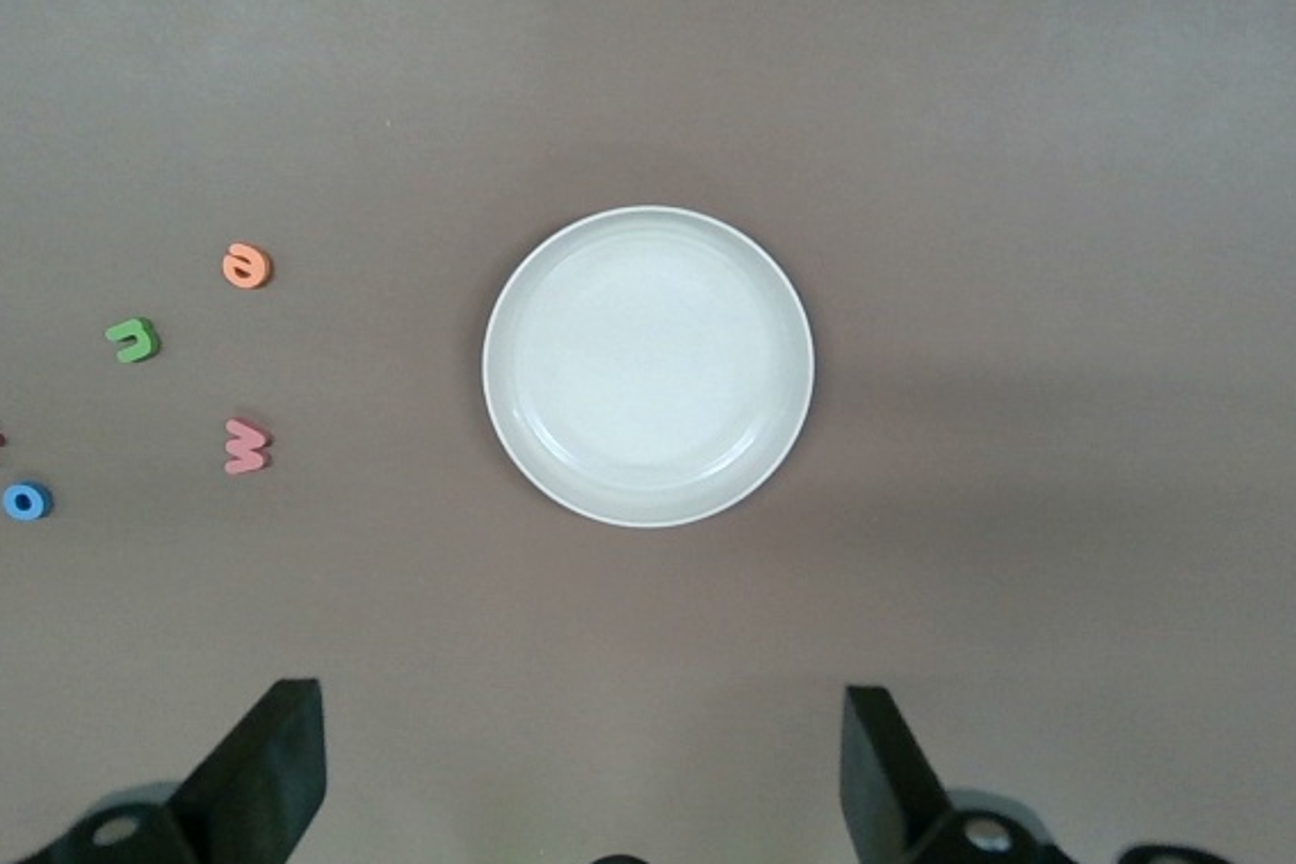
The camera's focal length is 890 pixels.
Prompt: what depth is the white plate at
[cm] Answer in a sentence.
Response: The white plate has a depth from the camera of 55.1 cm.

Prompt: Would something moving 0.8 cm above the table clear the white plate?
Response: no

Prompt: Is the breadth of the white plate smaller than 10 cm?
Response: no

